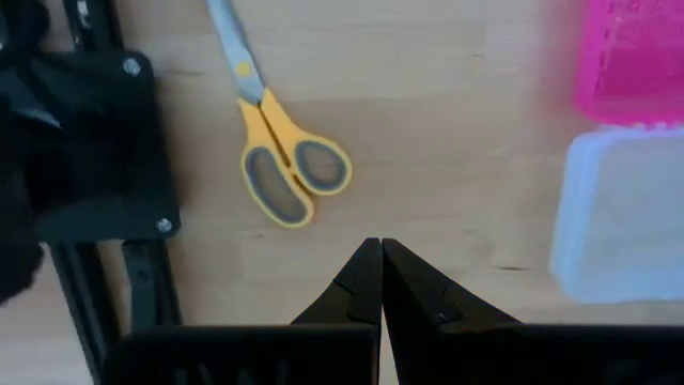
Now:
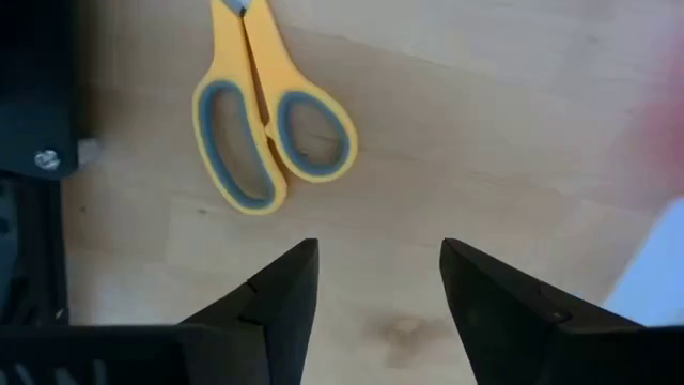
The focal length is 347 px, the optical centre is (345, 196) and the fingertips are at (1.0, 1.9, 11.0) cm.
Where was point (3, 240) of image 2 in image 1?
[146, 285]
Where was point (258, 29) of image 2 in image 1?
[270, 111]
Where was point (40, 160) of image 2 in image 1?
[160, 227]
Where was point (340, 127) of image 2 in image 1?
[337, 155]
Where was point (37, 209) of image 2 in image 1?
[159, 260]
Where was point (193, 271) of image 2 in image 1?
[265, 278]
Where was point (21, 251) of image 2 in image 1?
[156, 290]
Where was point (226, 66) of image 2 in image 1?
[256, 138]
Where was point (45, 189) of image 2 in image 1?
[159, 246]
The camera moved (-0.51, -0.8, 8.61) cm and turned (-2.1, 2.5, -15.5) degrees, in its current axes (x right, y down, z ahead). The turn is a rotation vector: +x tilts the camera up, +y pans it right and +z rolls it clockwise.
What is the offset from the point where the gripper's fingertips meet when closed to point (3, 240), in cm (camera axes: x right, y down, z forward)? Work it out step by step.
In image 1: (146, 285)
Lens distortion: small
Corrected for the turn = (146, 285) rotated by (2.1, -2.5, 15.5) degrees = (111, 215)
Shift in x = 111 - 3 = 108 px
Pixels from centre = 111 - 345 = -234 px
Depth = (focal length * move right - pixels from centre * move ahead) / shift = (347 * (-0.51) - (-234) * 8.61) / 108 = (-176.97 - (-2014.74)) / 108 = 1837.77 / 108 = 17.0 cm
Right of the camera ≈ -16.9 cm
Down from the camera ≈ 2.1 cm
Offset = (right, down, depth) - fingertips = (-16.9, 2.1, 17.0) - (1.0, 1.9, 11.0) = (-17.9, 0.2, 6.0) cm
Would the fingertips close on that exact spot? no
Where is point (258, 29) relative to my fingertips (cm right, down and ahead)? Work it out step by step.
In image 1: (270, 111)
Lens distortion: small
Corrected for the turn = (270, 111) rotated by (2.1, -2.5, 15.5) degrees = (281, 77)
Shift in y = 77 - 29 = 48 px
Pixels from centre = 77 - 196 = -119 px
Depth = (focal length * move down - pixels from centre * move ahead) / shift = (347 * (-0.8) - (-119) * 8.61) / 48 = (-277.6 - (-1024.59)) / 48 = 746.99 / 48 = 15.6 cm
Right of the camera = (x - centre x) * depth / focal length = (258 - 345) * 15.6 / 347 = -3.9 cm
Down from the camera = (y - centre y) * depth / focal length = (29 - 196) * 15.6 / 347 = -7.5 cm
Offset = (right, down, depth) - fingertips = (-3.9, -7.5, 15.6) - (1.0, 1.9, 11.0) = (-4.9, -9.4, 4.6) cm
Would the fingertips close on that exact spot? no
